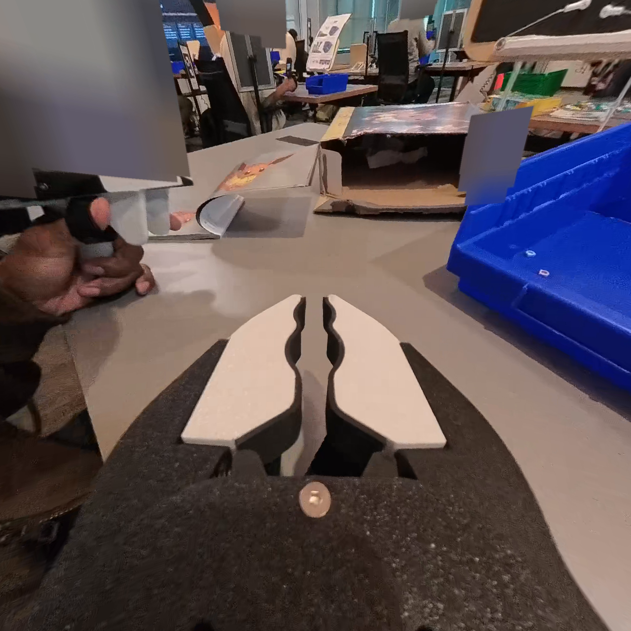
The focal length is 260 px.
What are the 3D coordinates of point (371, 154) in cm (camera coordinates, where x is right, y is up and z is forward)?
(10.5, 30.3, 49.8)

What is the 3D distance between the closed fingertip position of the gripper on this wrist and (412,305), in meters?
0.141

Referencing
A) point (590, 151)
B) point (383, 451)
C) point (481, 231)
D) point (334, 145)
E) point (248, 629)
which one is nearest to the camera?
point (248, 629)

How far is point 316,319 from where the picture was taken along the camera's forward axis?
9.65 inches

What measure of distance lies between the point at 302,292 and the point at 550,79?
2111mm

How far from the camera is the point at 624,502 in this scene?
0.139 meters

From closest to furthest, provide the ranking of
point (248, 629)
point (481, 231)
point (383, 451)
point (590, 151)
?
point (248, 629), point (383, 451), point (481, 231), point (590, 151)

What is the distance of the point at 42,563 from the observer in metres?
0.156

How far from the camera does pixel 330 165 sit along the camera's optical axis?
39.8 centimetres

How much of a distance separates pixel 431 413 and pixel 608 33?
22.64 inches

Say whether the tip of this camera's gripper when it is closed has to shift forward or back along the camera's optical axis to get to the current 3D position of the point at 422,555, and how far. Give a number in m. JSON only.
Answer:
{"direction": "back", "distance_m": 0.101}

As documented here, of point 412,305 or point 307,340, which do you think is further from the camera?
point 412,305

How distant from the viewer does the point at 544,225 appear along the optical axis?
11.35 inches

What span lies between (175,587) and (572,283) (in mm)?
351

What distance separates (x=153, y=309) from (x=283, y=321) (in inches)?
8.74

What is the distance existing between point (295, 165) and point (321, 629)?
381mm

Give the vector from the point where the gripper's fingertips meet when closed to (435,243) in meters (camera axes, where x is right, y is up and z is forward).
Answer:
(0.146, 0.078, 0.177)

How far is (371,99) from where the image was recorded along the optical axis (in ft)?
11.661

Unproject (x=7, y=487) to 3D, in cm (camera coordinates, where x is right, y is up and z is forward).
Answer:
(-19.1, -10.6, 16.4)

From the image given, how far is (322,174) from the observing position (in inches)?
16.48

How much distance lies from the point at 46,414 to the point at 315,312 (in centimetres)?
55.1

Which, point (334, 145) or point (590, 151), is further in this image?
point (334, 145)

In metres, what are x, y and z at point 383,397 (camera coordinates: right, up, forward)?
(0.019, -0.023, 0.075)

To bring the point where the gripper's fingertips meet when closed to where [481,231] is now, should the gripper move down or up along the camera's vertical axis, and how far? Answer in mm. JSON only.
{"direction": "up", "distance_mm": 65}

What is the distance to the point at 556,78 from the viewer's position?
143.7 cm

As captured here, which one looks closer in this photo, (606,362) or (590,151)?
(606,362)

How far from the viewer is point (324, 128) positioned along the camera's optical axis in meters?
0.780
